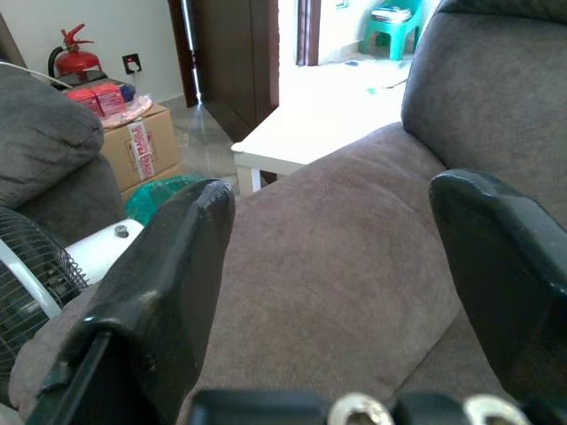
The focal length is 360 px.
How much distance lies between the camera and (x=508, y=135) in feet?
1.495

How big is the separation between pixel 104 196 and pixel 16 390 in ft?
1.742

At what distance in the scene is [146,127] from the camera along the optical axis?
97.4 centimetres

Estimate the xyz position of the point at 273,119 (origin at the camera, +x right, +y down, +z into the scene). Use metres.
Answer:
(-0.031, -0.259, 1.099)

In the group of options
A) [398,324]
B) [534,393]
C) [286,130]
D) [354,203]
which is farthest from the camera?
[286,130]

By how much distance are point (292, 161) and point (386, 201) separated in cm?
48.5

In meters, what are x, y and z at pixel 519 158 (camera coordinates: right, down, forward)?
(0.299, -0.058, 0.451)

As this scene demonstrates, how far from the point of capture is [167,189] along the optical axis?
0.988m

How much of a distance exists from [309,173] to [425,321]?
0.761ft

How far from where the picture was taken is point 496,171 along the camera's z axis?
1.535ft

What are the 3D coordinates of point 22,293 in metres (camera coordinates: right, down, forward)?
(-0.286, 0.098, 0.389)

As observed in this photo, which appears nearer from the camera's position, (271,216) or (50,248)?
(271,216)

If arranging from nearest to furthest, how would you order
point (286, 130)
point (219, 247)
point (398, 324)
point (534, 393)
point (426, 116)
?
point (534, 393) → point (219, 247) → point (398, 324) → point (426, 116) → point (286, 130)

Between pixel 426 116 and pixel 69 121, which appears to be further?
pixel 69 121

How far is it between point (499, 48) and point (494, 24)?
0.036 m

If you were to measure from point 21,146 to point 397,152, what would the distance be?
608 mm

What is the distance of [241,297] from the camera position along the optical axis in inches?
12.42

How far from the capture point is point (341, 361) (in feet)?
1.022

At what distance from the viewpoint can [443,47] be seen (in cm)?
51.2

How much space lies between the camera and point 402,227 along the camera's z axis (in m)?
0.427

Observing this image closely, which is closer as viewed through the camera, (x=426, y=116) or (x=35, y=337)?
(x=35, y=337)

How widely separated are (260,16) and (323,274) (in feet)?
3.141

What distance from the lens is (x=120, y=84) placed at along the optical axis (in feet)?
3.274
